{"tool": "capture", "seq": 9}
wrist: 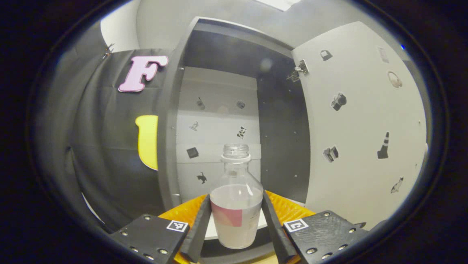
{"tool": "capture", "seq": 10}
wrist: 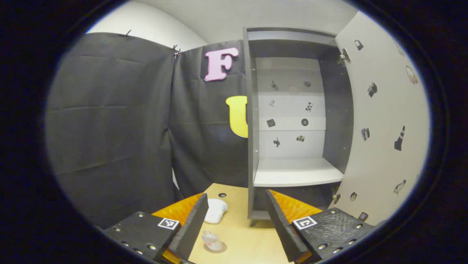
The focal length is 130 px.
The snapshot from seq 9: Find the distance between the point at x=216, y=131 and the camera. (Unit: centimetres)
54.5

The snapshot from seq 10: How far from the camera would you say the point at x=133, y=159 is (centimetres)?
70.8

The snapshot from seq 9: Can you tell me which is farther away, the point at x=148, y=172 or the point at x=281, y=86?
point at x=148, y=172

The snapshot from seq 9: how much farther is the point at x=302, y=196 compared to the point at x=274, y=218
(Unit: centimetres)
26.9

